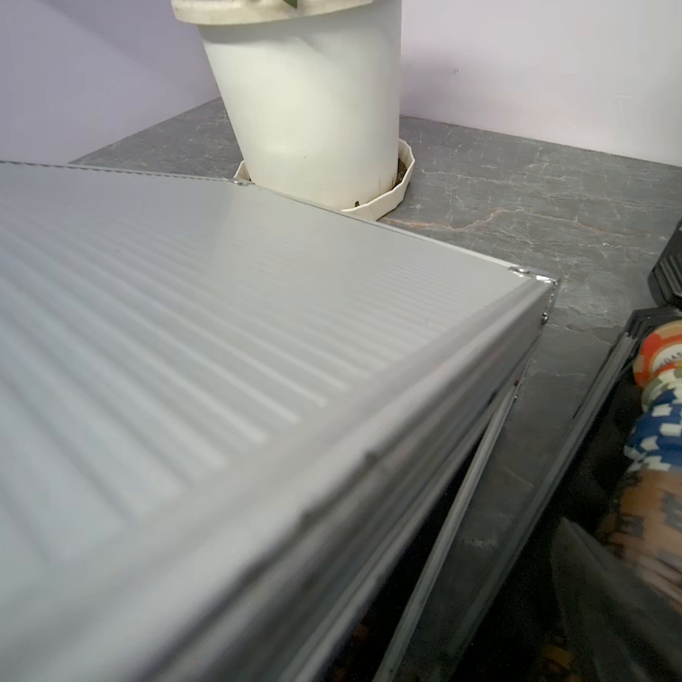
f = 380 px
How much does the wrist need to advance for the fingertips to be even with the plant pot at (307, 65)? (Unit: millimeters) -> 202 mm
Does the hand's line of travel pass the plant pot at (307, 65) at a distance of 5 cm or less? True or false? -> false
